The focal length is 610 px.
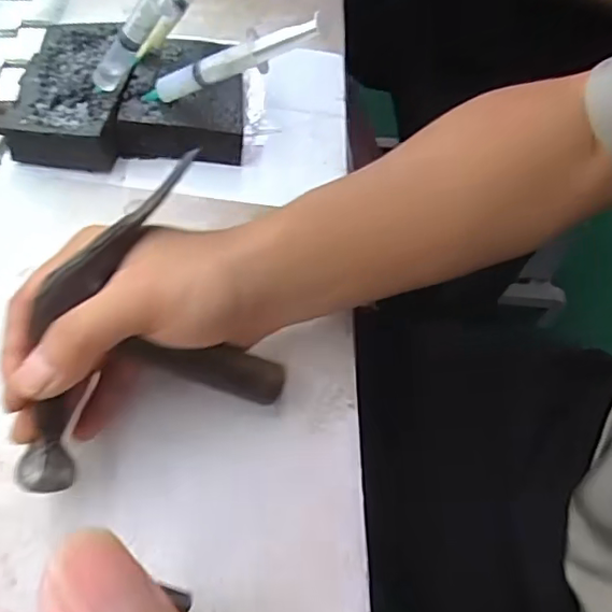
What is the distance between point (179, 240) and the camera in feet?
0.912

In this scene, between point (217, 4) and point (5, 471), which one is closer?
point (5, 471)

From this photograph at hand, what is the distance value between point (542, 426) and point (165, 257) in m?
0.371

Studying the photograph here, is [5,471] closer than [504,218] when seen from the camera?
Yes

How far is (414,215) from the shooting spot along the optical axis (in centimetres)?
33.7

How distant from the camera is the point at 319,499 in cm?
32.5

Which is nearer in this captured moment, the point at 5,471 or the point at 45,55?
the point at 5,471

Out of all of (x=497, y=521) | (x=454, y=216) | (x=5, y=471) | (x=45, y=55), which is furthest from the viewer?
(x=497, y=521)

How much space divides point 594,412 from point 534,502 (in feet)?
0.273

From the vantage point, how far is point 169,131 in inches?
16.08

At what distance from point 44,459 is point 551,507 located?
1.302 ft

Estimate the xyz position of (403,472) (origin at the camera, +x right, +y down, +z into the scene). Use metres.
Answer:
(0.075, 0.136, 0.530)

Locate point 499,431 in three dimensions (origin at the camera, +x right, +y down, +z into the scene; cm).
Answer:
(14.8, 9.9, 52.3)

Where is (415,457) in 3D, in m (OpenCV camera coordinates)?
(0.085, 0.124, 0.530)

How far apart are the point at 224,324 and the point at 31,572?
15.6 cm

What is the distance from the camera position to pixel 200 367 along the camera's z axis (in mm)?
303

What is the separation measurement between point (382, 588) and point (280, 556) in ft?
0.777

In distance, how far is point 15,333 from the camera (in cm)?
26.5

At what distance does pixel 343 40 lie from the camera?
53.5 cm

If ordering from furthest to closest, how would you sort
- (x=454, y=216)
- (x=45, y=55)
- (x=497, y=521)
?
(x=497, y=521), (x=45, y=55), (x=454, y=216)

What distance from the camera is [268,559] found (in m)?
0.308

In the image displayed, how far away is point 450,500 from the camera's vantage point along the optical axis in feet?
1.717

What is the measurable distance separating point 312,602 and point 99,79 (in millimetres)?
348
